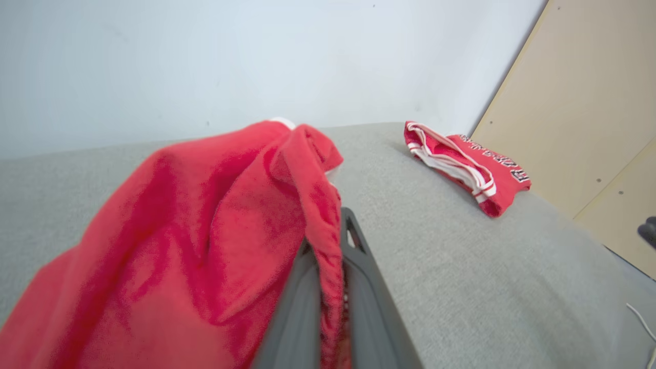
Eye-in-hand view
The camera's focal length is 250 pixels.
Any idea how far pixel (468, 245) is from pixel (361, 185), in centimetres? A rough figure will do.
Looks like 13 cm.

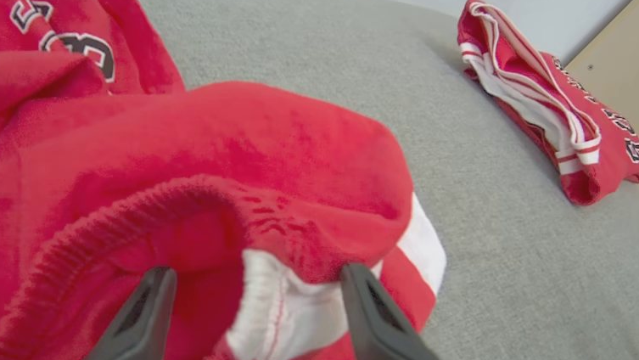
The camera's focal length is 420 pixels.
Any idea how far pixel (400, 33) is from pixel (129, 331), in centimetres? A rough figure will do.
Looks like 37 cm.

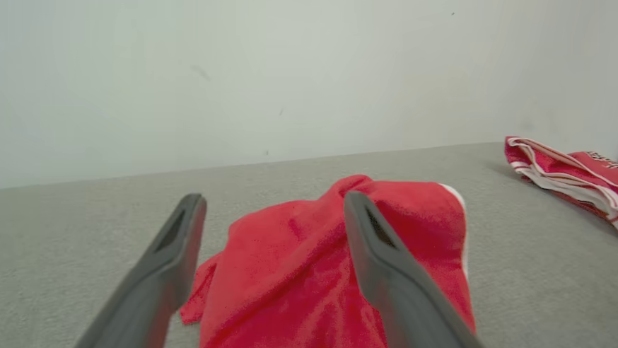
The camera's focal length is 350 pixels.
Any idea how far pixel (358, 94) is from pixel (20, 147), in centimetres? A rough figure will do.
Looks like 65 cm.

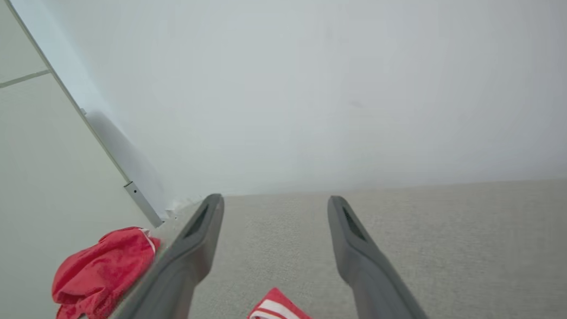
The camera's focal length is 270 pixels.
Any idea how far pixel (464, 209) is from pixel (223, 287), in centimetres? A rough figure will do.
Looks like 31 cm.

